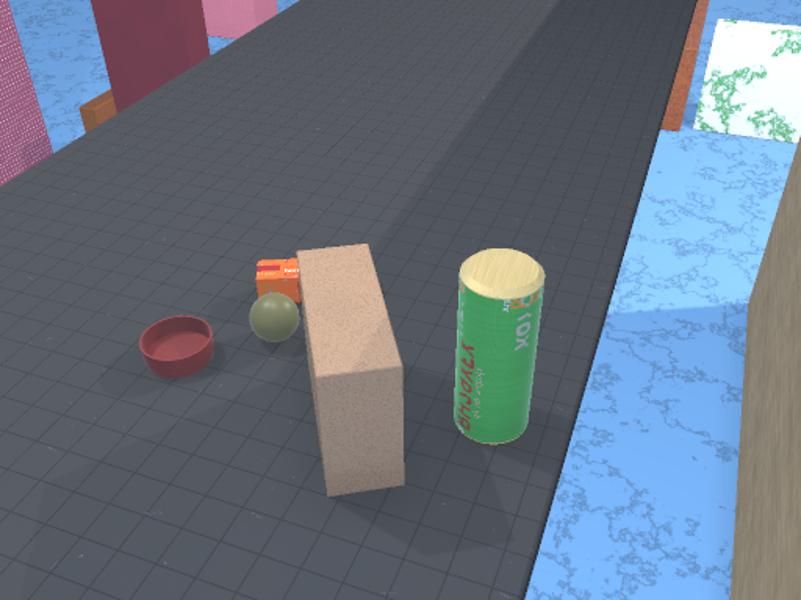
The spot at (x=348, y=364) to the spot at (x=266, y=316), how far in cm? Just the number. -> 17.6
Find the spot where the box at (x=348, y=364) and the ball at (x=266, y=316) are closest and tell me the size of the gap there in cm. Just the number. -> 2.5
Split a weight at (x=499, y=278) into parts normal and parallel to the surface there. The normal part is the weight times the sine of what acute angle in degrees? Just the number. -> 90
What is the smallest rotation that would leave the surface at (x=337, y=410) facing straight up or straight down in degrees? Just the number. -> 90
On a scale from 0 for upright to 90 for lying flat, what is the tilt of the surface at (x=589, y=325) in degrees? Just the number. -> 89
